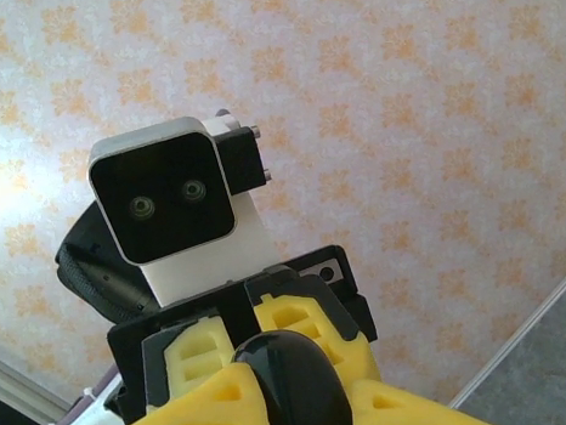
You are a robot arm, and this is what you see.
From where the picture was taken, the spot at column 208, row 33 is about 0.668 metres away.
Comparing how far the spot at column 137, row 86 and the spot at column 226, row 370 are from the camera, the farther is the spot at column 137, row 86.
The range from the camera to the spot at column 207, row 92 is 0.683 metres.
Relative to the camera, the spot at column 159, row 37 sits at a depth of 0.669 metres.
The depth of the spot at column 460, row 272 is 0.736 metres.
